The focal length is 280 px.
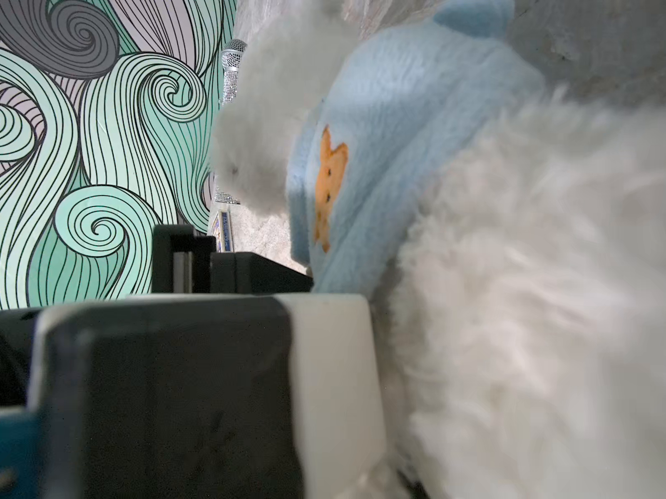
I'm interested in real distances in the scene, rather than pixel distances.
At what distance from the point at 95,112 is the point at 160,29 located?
0.199 m

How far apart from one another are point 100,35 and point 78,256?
39.0 centimetres

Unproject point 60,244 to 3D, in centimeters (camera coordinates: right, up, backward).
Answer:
(-51.7, 0.9, -58.2)

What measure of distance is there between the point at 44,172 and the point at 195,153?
0.247 m

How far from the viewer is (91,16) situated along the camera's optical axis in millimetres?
530

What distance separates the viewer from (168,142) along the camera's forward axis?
0.629 m

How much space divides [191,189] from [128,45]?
266 millimetres

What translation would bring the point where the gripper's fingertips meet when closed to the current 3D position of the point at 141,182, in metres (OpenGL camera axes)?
(-0.404, 0.182, -0.527)

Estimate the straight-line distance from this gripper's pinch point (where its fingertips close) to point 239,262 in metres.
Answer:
0.067

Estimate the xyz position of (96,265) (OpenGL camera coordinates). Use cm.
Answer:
(-48.1, -3.0, -61.8)

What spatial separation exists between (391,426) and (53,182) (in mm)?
733

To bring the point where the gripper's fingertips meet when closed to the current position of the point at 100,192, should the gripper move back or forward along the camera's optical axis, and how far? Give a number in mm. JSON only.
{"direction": "forward", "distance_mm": 499}

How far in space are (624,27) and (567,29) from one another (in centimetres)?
2.1

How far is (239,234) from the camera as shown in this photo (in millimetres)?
466

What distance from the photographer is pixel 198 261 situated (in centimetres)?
12.2

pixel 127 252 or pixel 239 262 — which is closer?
pixel 239 262

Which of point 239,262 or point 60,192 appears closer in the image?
point 239,262

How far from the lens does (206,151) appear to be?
0.667 meters

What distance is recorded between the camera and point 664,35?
8.9 cm

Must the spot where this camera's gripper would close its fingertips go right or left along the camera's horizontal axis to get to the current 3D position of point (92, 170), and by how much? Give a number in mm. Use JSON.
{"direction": "left", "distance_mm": 468}

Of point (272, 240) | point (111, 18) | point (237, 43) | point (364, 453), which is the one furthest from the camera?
point (111, 18)

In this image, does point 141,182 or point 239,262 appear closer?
point 239,262

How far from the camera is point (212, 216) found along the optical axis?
2.041 feet

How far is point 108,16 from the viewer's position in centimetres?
53.9

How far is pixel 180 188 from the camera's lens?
659mm

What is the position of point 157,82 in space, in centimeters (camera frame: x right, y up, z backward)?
(-35.3, 31.9, -59.8)

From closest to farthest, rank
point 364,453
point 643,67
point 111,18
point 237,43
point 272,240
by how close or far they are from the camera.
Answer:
point 364,453, point 643,67, point 272,240, point 237,43, point 111,18
